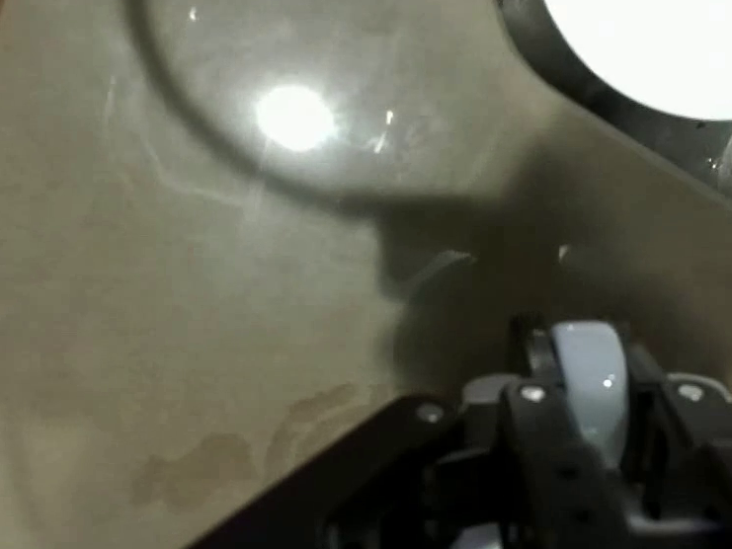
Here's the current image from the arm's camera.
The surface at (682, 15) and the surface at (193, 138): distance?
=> 20.3 cm
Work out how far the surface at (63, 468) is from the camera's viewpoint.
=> 23.3 cm
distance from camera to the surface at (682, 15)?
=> 28.2 cm
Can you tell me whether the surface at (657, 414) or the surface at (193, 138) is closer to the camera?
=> the surface at (657, 414)
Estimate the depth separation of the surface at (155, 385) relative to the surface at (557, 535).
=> 13.9 cm
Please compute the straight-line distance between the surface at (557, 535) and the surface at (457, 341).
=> 12.9 cm
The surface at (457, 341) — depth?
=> 21.0 cm
